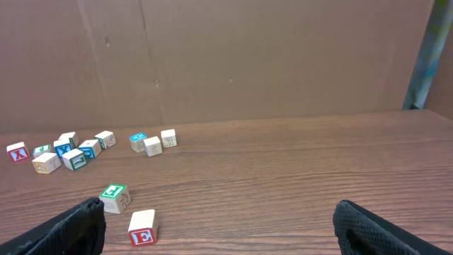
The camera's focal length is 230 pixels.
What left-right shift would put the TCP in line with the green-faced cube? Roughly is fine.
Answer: 16 centimetres left
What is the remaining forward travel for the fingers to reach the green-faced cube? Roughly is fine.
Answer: approx. 19 centimetres
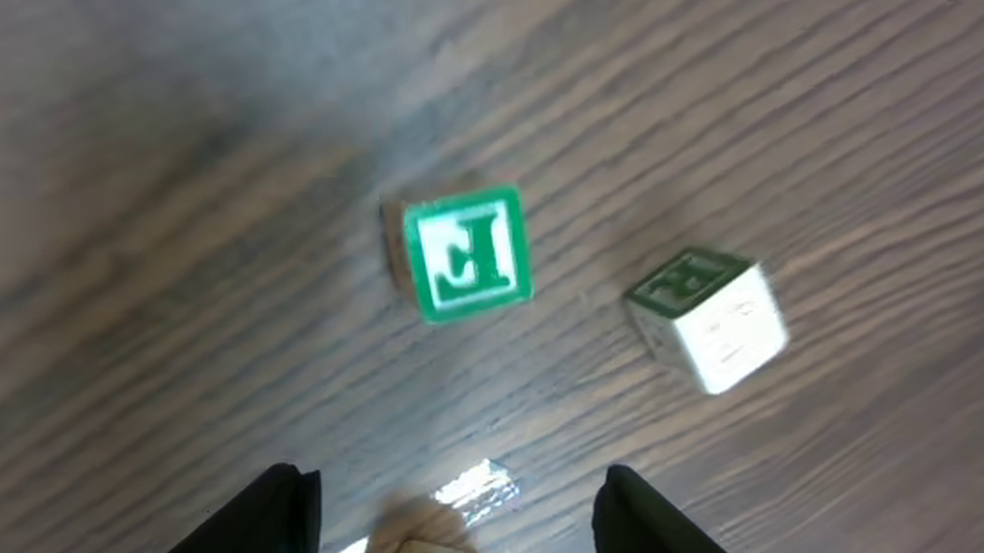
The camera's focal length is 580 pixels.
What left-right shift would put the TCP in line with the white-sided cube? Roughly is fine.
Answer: 8 centimetres right
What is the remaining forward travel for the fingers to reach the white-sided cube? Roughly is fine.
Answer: approx. 7 centimetres
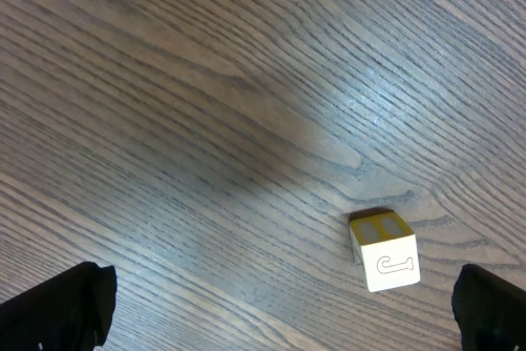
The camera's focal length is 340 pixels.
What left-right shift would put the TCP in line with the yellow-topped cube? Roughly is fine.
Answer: 6 centimetres right
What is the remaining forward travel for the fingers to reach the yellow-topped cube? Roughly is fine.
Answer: approx. 7 centimetres
